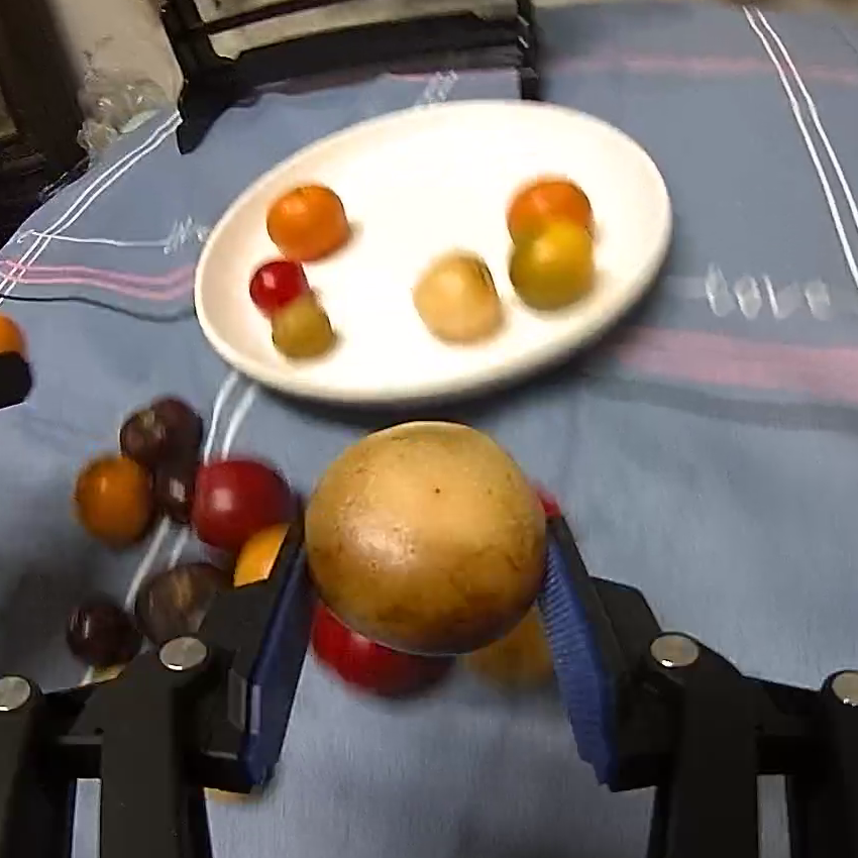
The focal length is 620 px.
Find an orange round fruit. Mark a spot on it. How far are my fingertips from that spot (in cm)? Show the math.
Where the fingertips would meet: pixel (438, 548), depth ≈ 12.9 cm
Orange round fruit: pixel (308, 226), depth ≈ 33.4 cm
Forward = object depth - fingertip depth = 33.4 - 12.9 = 20.5 cm
Right of the fingertips ≈ -7.0 cm
Down from the fingertips ≈ -12.0 cm
Straight-line distance = √(forward² + right² + down²) = √(20.5² + (-7.0)² + (-12.0)²) = 24.8 cm
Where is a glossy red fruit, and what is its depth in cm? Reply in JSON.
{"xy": [240, 495], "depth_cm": 21.7}
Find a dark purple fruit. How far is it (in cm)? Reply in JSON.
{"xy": [100, 632], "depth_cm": 19.7}
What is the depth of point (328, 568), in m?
0.100
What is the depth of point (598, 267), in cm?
29.5
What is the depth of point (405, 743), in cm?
17.4
